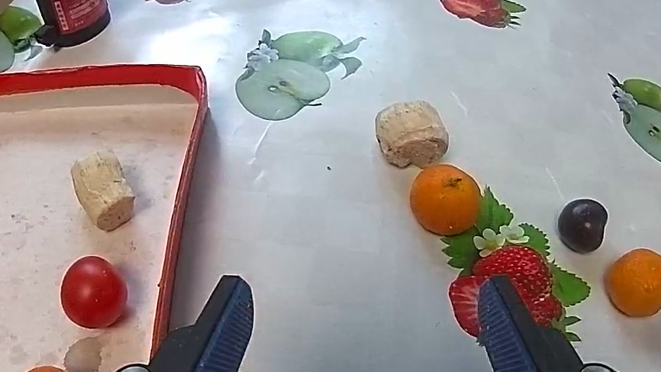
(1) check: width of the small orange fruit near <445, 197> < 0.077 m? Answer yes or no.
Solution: yes
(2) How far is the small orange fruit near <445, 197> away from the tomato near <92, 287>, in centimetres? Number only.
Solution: 17
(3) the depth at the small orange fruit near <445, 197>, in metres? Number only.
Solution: 0.22
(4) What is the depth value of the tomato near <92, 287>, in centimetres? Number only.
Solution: 17
